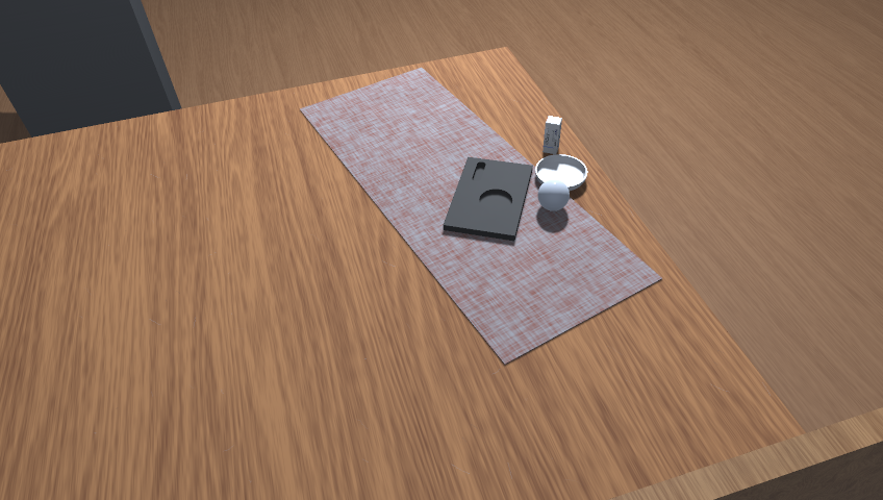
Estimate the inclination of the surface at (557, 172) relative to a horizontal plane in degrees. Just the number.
0
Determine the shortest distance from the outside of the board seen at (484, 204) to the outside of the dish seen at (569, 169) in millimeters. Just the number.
5
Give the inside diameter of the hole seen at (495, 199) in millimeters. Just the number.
46
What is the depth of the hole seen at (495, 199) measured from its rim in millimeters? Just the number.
6
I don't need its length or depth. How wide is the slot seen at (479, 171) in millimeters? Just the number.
13
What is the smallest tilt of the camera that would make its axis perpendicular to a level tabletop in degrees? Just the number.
44
